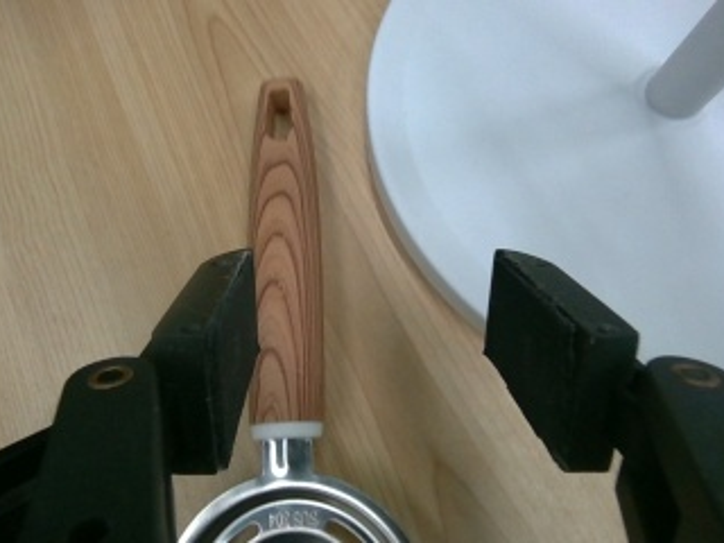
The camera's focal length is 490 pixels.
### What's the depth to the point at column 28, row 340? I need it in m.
0.158 metres.

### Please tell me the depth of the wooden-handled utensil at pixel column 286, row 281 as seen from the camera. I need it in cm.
14.1 centimetres.

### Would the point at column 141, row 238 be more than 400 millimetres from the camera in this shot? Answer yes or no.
No.

